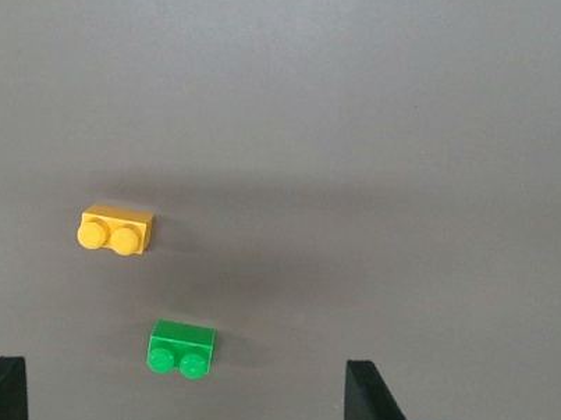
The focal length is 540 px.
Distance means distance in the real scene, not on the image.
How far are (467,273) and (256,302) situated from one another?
21.5cm

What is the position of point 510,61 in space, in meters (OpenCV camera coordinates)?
(0.215, -0.141, 0.522)

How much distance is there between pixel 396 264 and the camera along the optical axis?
0.567 m

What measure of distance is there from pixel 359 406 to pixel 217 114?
412mm

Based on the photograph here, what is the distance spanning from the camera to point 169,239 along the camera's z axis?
546 millimetres

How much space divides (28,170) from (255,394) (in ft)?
1.101

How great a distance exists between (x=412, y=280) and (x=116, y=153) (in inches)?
12.82

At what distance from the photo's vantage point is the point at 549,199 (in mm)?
558

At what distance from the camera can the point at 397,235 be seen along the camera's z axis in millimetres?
559

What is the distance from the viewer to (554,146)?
54.5 centimetres

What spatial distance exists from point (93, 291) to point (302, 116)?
0.281 meters

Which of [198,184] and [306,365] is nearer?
[198,184]

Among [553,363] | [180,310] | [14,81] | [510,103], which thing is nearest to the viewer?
[14,81]

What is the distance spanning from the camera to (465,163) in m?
0.544

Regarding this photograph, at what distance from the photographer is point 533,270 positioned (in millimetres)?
576

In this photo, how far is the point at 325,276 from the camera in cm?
56.5

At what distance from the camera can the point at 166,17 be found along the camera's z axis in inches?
19.35

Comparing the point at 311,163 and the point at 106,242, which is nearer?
the point at 106,242

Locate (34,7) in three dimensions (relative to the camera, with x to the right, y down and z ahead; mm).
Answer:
(-236, -194, 480)

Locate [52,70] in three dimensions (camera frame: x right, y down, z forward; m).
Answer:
(-0.222, -0.136, 0.496)

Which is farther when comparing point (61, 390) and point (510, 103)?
point (61, 390)

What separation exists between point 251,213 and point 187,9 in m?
0.208

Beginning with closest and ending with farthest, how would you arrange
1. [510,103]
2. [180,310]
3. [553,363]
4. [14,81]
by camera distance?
[14,81] → [510,103] → [180,310] → [553,363]
